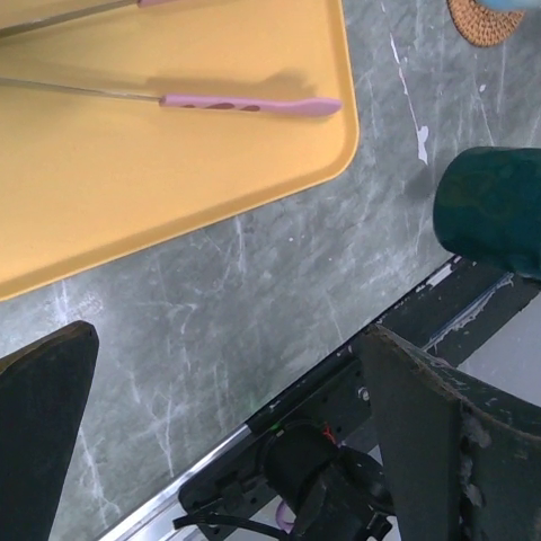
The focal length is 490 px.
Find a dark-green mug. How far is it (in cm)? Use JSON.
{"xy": [521, 196], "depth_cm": 31.0}
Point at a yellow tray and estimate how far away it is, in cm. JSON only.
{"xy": [37, 180], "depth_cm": 29.3}
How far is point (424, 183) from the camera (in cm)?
43.7
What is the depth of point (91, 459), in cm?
35.9
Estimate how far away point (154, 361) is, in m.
0.362
